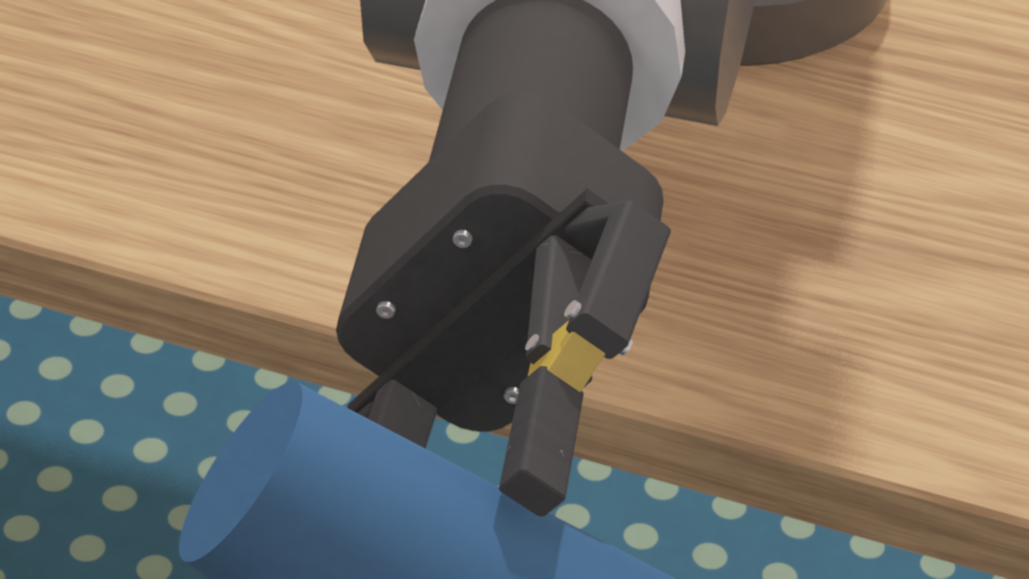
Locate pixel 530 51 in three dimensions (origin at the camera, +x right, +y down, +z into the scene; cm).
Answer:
(0.4, -6.7, 71.0)

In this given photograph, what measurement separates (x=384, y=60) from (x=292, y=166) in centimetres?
10.6

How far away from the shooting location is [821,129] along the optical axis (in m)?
0.937

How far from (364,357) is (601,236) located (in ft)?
0.328

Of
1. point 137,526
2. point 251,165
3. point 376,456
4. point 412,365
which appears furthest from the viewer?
point 137,526

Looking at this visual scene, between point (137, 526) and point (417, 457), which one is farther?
point (137, 526)

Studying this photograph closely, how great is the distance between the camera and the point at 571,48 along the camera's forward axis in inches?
28.15

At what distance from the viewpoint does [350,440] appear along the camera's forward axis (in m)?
0.564

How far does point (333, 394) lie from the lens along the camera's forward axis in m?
2.142

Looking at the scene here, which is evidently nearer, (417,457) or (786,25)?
(417,457)

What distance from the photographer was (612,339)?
59.3 cm

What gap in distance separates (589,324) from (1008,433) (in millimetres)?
275

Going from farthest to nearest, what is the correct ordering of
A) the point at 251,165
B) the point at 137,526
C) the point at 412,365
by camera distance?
the point at 137,526 > the point at 251,165 > the point at 412,365

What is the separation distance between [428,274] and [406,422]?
0.042m

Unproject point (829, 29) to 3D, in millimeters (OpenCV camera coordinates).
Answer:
(120, -99, 958)

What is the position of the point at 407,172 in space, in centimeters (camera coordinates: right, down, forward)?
(-3.9, -4.2, 90.7)

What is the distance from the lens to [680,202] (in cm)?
90.2

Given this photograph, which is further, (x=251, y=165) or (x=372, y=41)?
(x=251, y=165)

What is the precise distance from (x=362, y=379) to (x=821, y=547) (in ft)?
4.053

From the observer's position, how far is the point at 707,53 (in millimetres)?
759

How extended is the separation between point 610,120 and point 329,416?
0.583ft

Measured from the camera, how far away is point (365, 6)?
30.70 inches

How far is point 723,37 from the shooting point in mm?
758
